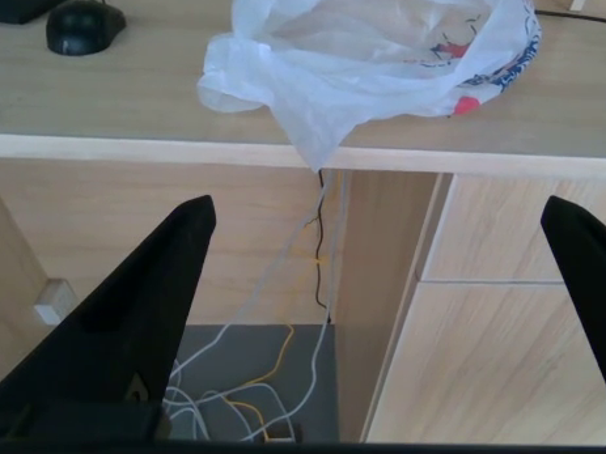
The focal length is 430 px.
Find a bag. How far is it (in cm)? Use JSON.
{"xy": [369, 73], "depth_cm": 25.6}
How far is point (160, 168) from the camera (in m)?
0.826
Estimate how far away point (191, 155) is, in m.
0.279
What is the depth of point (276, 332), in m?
1.163
